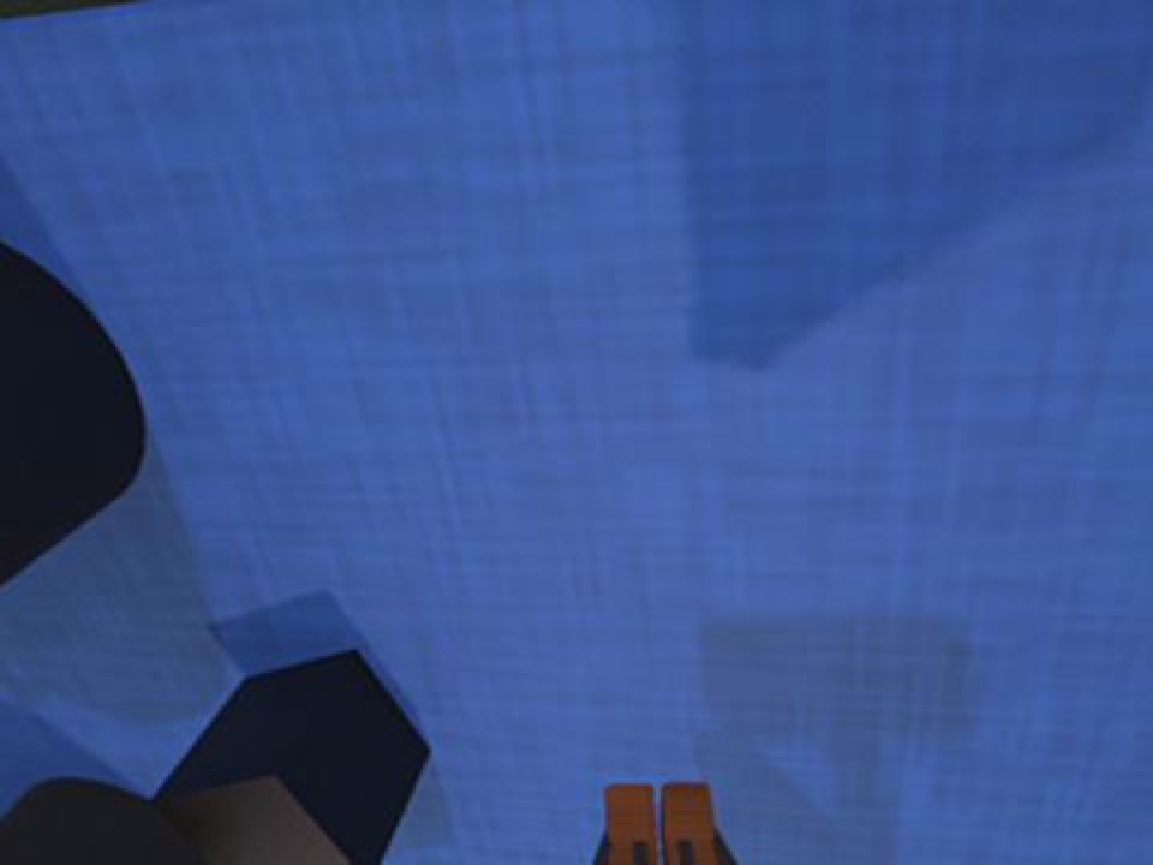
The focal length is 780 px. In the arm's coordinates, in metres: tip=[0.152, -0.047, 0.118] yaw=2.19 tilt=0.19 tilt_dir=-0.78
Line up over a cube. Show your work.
Cube: at (299, 770)
Where the gripper would land: (694, 524)
Error right in the picture ≈ -0.094 m
Error up in the picture ≈ -0.060 m
Picture right, in the arm's axes = (cos(yaw), sin(yaw)) = (cos(2.19), sin(2.19)) = (-0.580, 0.814)
Picture up, in the arm's axes = (-sin(yaw), cos(yaw)) = (-0.814, -0.580)
Move = error right * picture right + error up * picture up = -0.094 * (-0.580, 0.814) + (-0.060) * (-0.814, -0.580) = (0.103, -0.042) m
Goal = tip + move = (0.152, -0.047) + (0.103, -0.042) = (0.255, -0.089) m
Distance to move = sqrt(0.103^2 + (-0.042)^2) = 0.111 m
Lined up already (within 0.02 m)? 0.111 >= 0.02, so no
